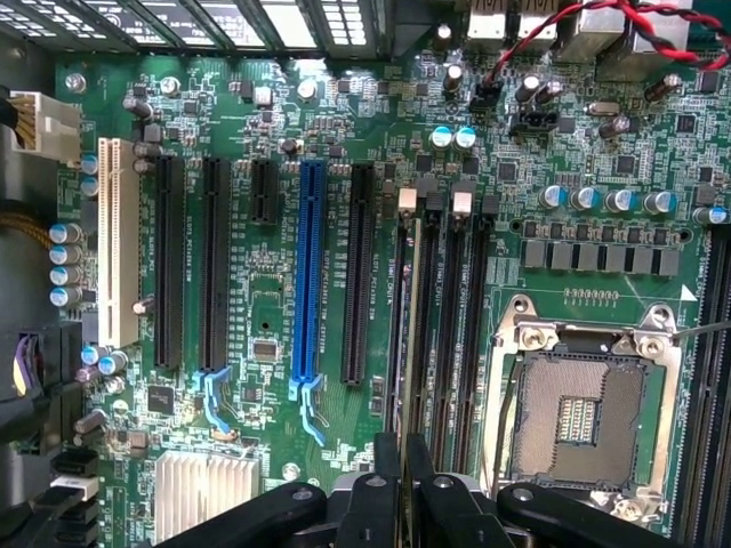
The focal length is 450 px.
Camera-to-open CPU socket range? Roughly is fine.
I'd say 7 inches.
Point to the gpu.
The camera can't see the gpu from here.
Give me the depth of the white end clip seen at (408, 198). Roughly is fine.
Depth: 7 inches.
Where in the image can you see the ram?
(408, 331)
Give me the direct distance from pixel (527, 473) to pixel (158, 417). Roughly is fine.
About 7 inches, straight-line.
